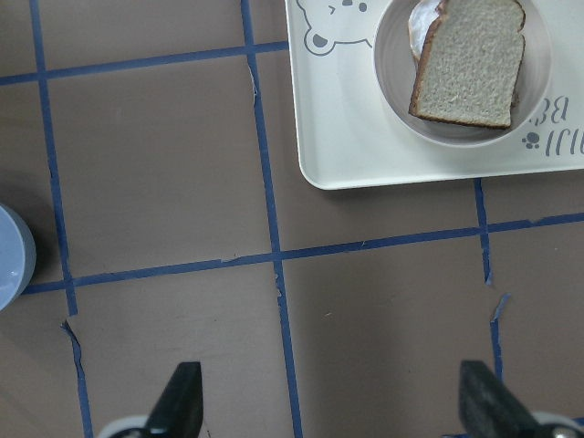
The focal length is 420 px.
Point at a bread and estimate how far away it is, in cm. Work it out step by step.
Position in the image: (470, 63)
Endpoints: (422, 51), (518, 68)
Apparent size = √((518 - 422)² + (68 - 51)²) = 97 px
Actual size ≈ 10.6 cm
Depth = focal length · actual size / apparent size = 420 · 10.6 / 97 = 45.9 cm
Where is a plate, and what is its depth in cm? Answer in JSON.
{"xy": [391, 63], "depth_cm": 48.0}
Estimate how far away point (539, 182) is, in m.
0.484
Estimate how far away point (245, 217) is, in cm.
48.4
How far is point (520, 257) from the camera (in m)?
0.480
